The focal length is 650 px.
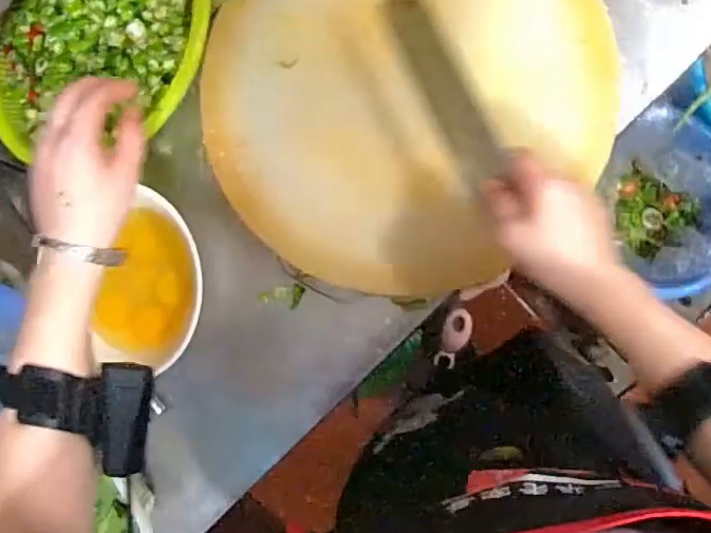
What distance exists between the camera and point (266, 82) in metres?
0.55

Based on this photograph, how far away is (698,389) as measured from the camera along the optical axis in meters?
0.34

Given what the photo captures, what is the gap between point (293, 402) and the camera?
0.59 m

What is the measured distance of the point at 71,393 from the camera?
37.2cm

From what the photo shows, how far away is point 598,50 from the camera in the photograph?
1.632 feet

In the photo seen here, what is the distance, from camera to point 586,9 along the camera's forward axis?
0.49m

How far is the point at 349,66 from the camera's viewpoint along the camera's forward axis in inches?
20.95

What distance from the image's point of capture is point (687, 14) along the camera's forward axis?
51.6cm

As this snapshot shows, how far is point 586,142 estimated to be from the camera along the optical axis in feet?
1.62
